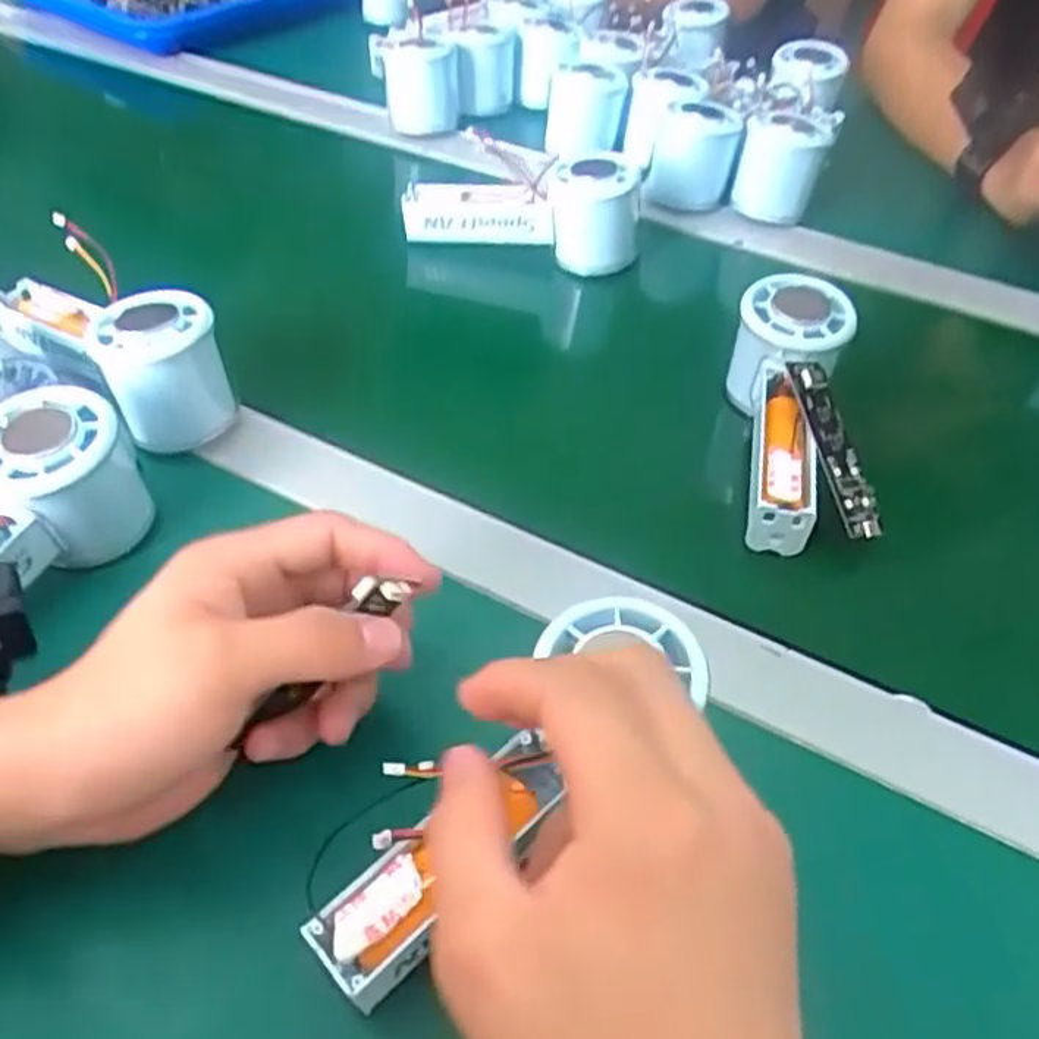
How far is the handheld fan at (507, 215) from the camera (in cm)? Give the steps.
Edges: (405, 238), (640, 200)
Real span ≈ 15.7 cm
Span in the image = sqrt((640 - 405)^2 + (238 - 200)^2) = 238 px
Focal length ≈ 880 px
Depth = focal length * real span / span in the image = 880 * 15.7 / 238 = 58.1 cm
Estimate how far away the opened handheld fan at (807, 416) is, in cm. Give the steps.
Edges: (766, 276), (798, 555)
Real span ≈ 14.2 cm
Span in the image = sqrt((798 - 766)^2 + (555 - 276)^2) = 281 px
Depth = focal length * real span / span in the image = 880 * 14.2 / 281 = 44.5 cm
